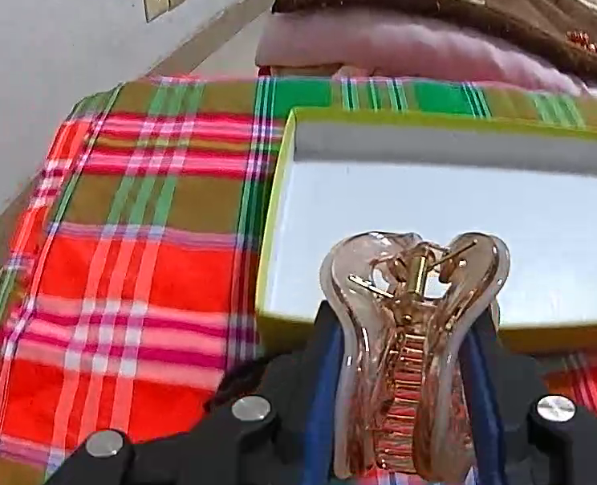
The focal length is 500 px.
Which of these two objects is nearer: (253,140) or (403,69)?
(253,140)

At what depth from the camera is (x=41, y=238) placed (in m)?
0.277

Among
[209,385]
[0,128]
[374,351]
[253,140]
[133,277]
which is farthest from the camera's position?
[0,128]

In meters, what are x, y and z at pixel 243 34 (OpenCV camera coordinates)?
(-0.194, -0.648, 1.466)

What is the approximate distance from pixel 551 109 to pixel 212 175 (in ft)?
0.886

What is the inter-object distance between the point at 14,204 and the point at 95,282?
817mm

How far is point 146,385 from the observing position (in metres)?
0.219

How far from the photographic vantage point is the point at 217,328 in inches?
9.50

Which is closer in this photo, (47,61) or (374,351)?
(374,351)

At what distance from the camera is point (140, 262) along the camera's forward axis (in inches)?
10.45

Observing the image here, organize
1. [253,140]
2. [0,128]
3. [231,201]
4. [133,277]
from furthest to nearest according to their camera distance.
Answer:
[0,128] → [253,140] → [231,201] → [133,277]

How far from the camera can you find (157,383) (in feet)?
0.722

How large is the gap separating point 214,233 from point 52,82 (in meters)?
0.837

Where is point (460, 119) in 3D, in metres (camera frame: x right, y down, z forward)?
(0.103, -0.079, 0.299)

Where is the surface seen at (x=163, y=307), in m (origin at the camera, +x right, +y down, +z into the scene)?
(-0.070, 0.034, 0.248)

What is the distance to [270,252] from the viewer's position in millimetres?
245

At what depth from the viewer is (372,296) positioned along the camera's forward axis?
0.351 feet

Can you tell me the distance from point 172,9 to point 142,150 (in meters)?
1.009

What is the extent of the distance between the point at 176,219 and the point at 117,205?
0.138 ft

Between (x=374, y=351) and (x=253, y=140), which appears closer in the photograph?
(x=374, y=351)

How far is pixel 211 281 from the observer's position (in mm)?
260

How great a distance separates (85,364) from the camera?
0.225m

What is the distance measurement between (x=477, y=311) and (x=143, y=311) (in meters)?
0.189
